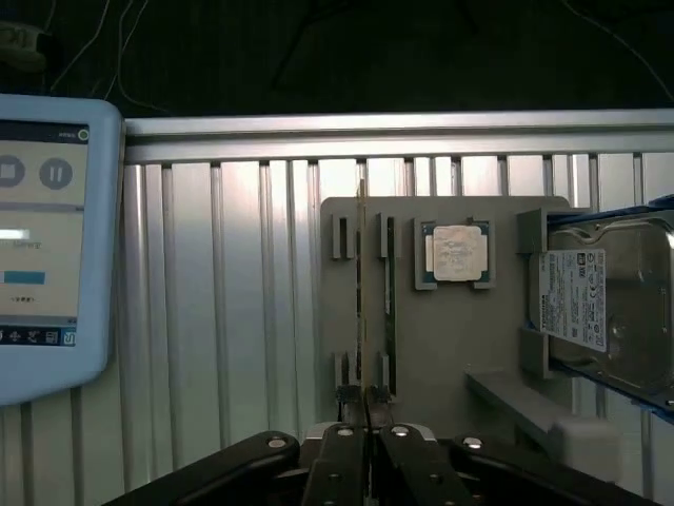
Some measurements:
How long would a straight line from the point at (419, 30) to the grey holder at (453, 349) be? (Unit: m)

1.146

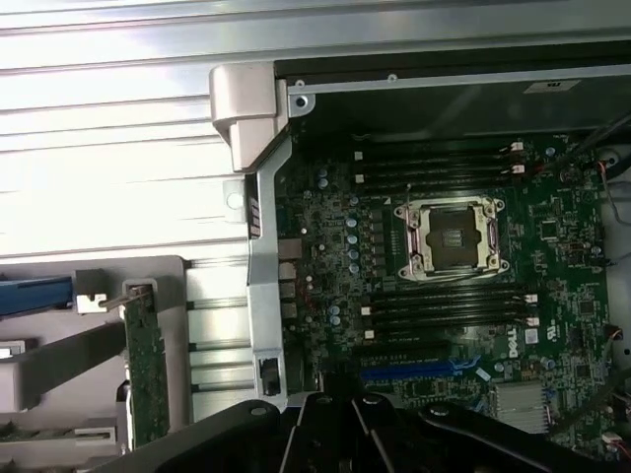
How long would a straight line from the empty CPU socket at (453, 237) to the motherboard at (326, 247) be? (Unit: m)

0.115

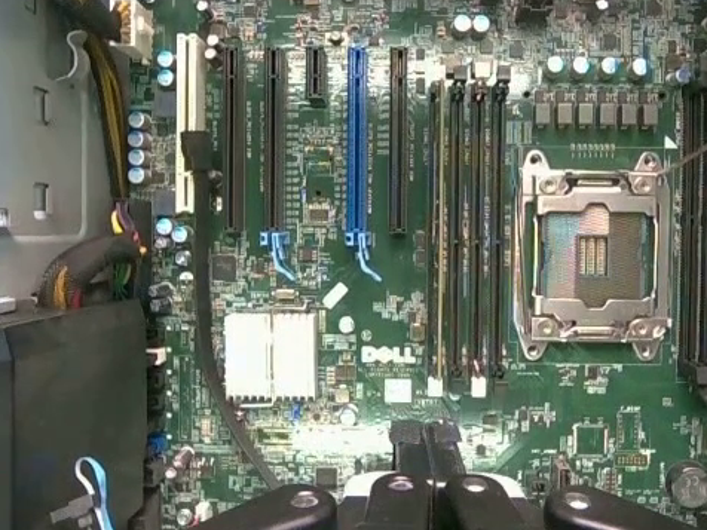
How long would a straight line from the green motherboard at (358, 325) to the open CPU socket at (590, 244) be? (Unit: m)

0.121

